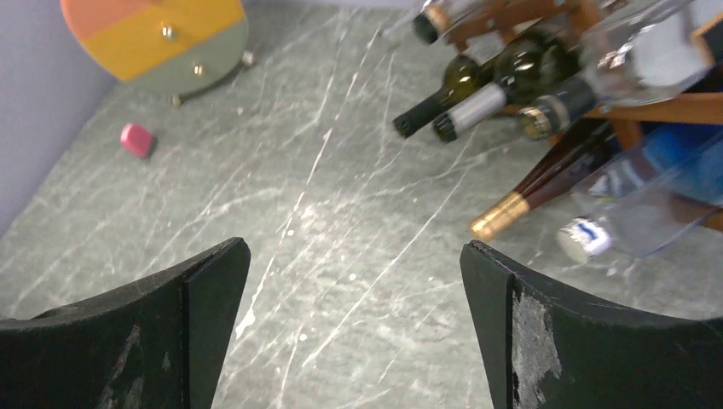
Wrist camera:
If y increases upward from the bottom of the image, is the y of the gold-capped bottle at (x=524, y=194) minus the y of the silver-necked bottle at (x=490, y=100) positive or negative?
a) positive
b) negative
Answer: b)
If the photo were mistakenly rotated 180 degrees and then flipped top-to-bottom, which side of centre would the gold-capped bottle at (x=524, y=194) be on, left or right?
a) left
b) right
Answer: a)
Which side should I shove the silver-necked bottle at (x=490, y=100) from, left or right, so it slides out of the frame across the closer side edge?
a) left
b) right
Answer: a)
